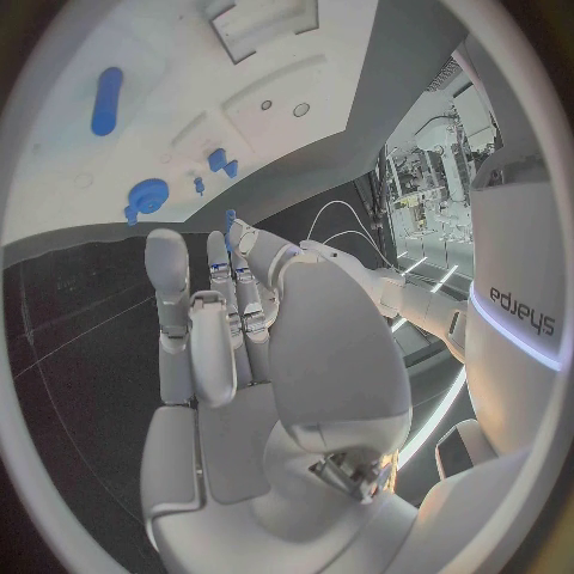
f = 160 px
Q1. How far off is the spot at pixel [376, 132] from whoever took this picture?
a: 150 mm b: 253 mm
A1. b: 253 mm

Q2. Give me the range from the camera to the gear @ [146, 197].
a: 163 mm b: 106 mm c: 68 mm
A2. a: 163 mm

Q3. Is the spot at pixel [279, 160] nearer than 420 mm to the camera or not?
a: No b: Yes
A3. b: Yes

